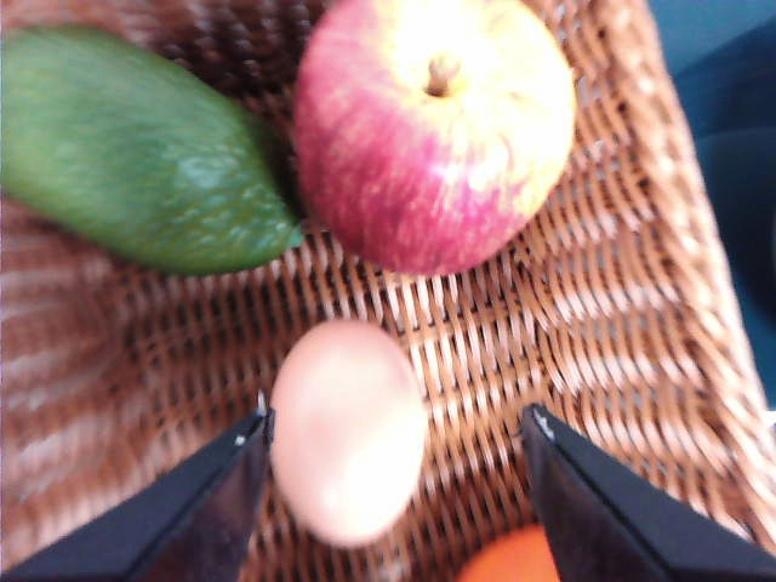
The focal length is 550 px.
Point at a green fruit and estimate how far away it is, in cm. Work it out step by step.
Location: (135, 146)
Edge pixels: (102, 245), (187, 70)
Size in pixels = sqrt((187 - 102)^2 + (245 - 70)^2) = 195 px
True size ≈ 4.7 cm
Depth = focal length * true size / size in pixels = 550 * 4.7 / 195 = 13.3 cm
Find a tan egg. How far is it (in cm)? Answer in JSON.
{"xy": [348, 429], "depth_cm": 14.1}
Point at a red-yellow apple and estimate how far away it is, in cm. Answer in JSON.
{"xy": [435, 127], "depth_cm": 11.6}
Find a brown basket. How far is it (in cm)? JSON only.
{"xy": [631, 279], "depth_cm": 15.7}
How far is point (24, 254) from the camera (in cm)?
14.8
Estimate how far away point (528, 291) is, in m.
0.189
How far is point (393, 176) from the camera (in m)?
0.118
